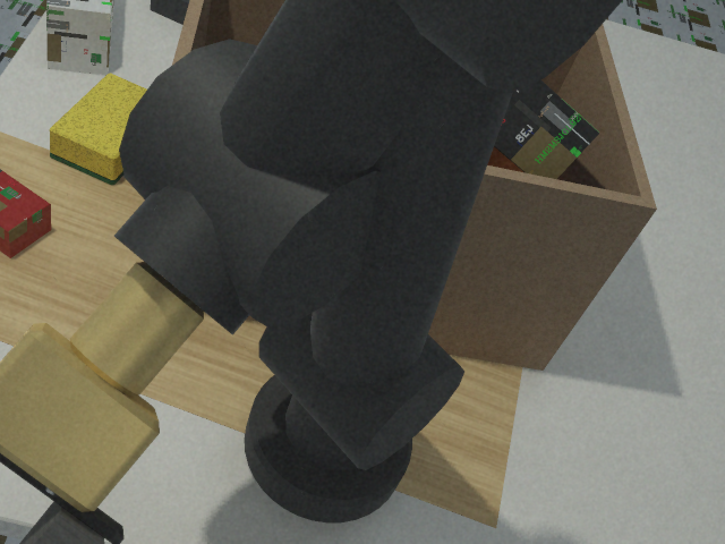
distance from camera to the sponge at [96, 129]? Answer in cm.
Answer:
Roughly 85.0 cm.
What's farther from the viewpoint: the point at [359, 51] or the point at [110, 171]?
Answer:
The point at [110, 171].
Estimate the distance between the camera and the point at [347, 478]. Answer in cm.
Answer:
Roughly 67.5 cm.
